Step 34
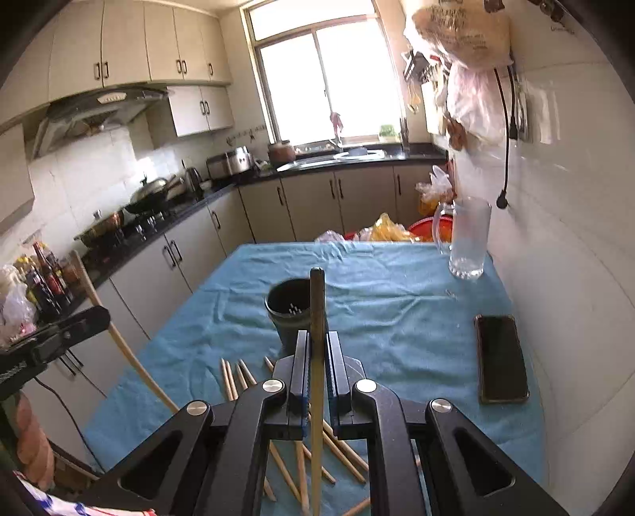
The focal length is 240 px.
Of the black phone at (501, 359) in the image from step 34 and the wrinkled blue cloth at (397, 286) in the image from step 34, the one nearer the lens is the black phone.
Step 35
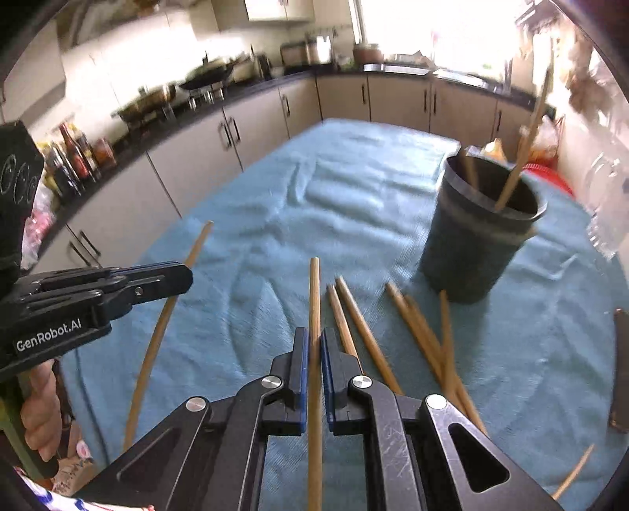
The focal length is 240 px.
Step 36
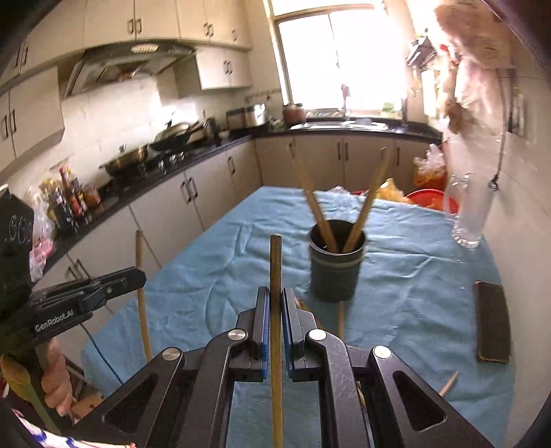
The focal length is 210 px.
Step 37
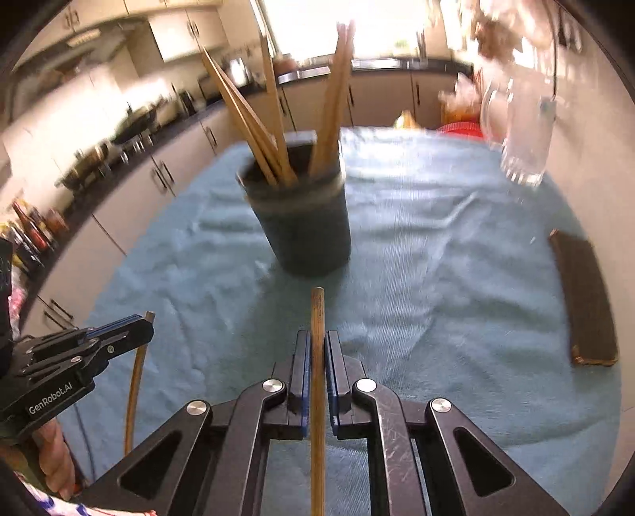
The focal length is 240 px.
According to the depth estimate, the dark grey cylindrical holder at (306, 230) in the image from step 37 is 17.8 cm from the camera.
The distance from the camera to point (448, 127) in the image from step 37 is 64.0 cm.
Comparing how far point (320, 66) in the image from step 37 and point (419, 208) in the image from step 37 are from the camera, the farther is point (320, 66) in the image from step 37.
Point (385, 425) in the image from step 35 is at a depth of 5.8 cm.
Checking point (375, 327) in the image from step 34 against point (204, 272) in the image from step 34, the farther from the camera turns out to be point (204, 272) in the image from step 34.
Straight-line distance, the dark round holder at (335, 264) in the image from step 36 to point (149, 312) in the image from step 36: 32.6 cm.
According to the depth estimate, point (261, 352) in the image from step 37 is 18.7 cm from the camera.
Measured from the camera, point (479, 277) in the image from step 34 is 41.8 cm away.
